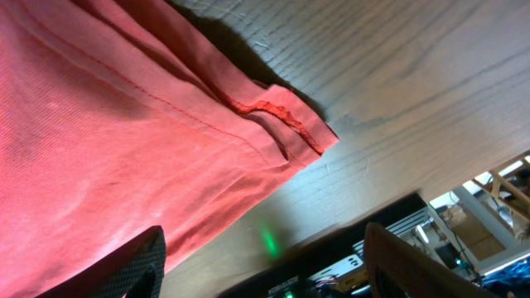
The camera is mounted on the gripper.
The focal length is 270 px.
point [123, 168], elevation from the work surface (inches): 0.0
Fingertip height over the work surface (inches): 3.1
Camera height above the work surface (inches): 4.6
